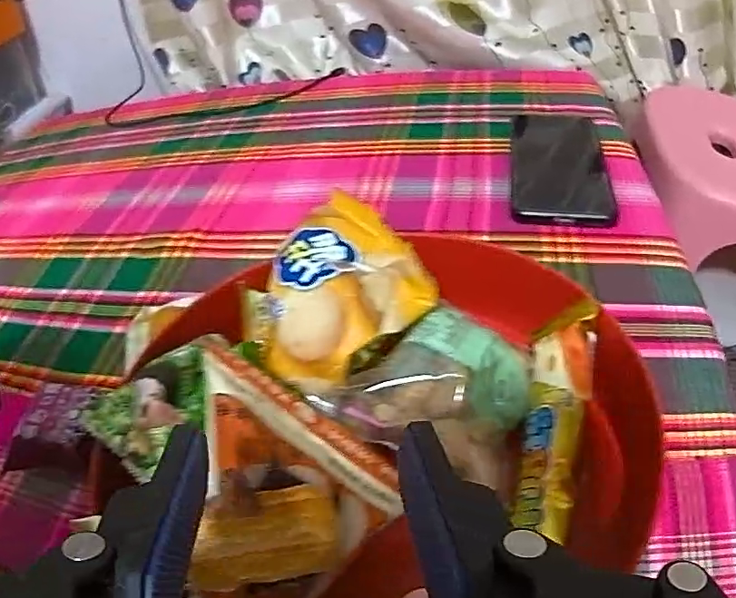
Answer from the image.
Give me the depth of the orange packet seen at <275, 520>. Report lengths in cm. Round it. Digits only.
=> 14
Which one is more in the foreground, the black phone seen at <563, 171> or the point at <676, 472>?
=> point at <676, 472>
What is the distance between the camera and the yellow biscuit bag seen at <348, 293>, in cm? Round it. Digits only.
=> 21
The point at <676, 472> from the orange packet seen at <275, 520>, distance, in cm? Round it. Digits only.
=> 18
